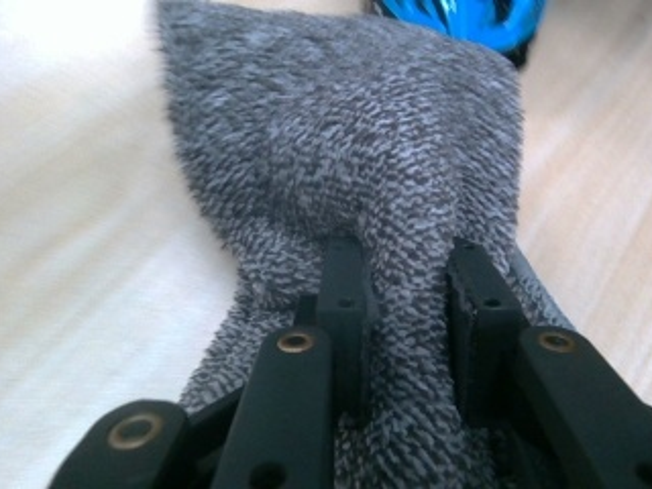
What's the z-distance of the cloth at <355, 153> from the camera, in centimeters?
about 8.5cm
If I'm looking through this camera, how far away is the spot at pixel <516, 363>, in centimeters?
about 6.6cm
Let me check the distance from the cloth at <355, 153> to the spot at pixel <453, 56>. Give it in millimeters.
about 38mm
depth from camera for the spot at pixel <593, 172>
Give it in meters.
about 0.161m
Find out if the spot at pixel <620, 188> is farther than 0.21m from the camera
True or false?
false
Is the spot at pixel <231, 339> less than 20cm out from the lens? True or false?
true
